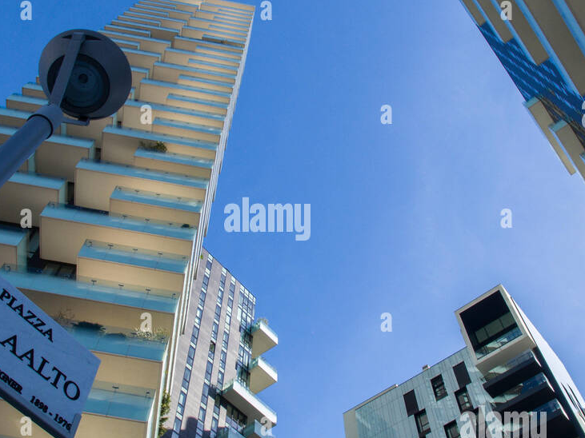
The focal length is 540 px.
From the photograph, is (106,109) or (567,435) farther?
(567,435)

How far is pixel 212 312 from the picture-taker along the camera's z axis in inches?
1723

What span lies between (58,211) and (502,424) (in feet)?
98.2

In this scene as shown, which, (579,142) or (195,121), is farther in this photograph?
(579,142)

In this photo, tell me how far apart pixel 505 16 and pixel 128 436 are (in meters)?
24.7

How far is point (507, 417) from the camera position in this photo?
114ft

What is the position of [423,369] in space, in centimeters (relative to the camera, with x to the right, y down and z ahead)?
(1105, 1285, 4542)

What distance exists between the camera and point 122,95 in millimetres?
4932

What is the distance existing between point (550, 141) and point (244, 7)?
3864 cm

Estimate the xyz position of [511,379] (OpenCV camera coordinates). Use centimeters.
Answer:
(1498, 1108, 3702)

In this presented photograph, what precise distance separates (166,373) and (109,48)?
15688 mm

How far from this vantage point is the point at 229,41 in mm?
50074

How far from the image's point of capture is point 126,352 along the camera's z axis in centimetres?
1515

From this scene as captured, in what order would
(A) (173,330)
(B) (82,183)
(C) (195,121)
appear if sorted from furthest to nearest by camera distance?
(C) (195,121)
(B) (82,183)
(A) (173,330)

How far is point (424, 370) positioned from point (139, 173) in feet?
103

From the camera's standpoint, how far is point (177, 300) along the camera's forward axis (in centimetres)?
1786

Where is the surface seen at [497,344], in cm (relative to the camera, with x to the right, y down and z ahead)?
(1504, 931, 3994)

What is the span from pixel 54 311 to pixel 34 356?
47.5 feet

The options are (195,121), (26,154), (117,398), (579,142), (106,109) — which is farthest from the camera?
(579,142)

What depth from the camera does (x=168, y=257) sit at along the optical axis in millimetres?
19558

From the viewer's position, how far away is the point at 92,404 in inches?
532

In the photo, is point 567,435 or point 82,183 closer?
point 82,183

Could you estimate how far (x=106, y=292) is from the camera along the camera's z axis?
56.8 feet
